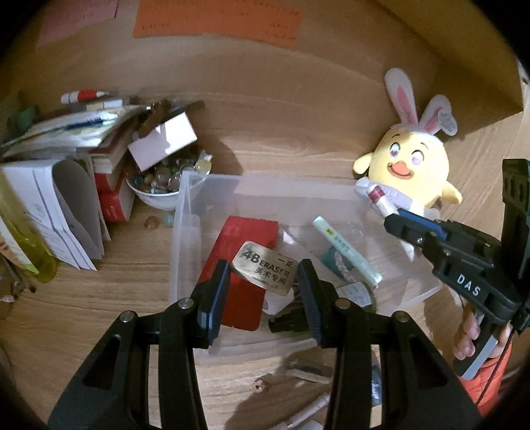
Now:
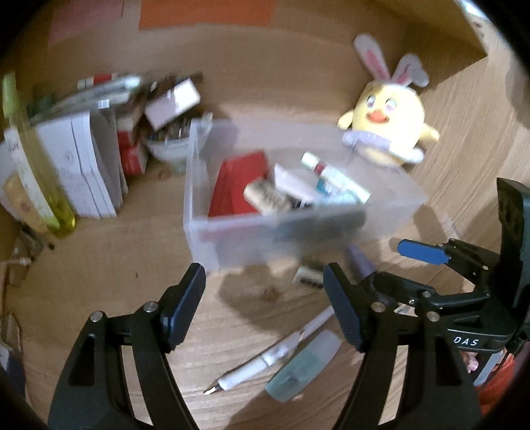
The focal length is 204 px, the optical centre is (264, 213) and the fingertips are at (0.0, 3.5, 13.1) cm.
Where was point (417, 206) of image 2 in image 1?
[430, 293]
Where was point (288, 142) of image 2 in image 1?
[298, 202]
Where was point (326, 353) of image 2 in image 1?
out of view
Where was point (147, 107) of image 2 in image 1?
[132, 143]
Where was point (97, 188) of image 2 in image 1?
[72, 243]
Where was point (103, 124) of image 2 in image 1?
[74, 170]
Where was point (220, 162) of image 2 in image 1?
[215, 219]
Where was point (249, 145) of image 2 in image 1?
[251, 200]
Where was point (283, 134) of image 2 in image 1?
[293, 193]
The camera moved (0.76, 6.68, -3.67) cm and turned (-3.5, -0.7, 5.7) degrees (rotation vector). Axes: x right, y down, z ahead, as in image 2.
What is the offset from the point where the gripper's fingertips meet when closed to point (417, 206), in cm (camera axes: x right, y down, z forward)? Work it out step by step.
Same point in image 1: (430, 293)
Lens distortion: too large to triangulate
Estimated depth: about 19.2 cm
Right of the camera: about 18.2 cm
Down from the camera: about -0.9 cm
Offset = (right, down, depth) - fingertips = (18.2, -0.9, 19.2) - (0.0, 3.5, 13.1) = (18.2, -4.4, 6.1) cm
Between the fingers? no
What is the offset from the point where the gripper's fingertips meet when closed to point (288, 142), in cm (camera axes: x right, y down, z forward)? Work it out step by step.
Same point in image 1: (298, 202)
Lens distortion: too large to triangulate
Estimated depth: about 27.1 cm
Right of the camera: about 3.4 cm
Down from the camera: about -10.0 cm
Offset = (right, down, depth) - fingertips = (3.4, -10.0, 27.1) - (0.0, 3.5, 13.1) = (3.4, -13.5, 14.0) cm
Between the fingers? no
